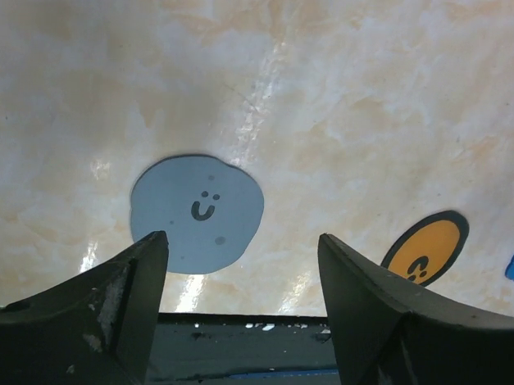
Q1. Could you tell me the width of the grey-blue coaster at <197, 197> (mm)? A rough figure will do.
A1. about 82 mm

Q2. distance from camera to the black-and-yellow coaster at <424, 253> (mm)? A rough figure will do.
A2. about 304 mm

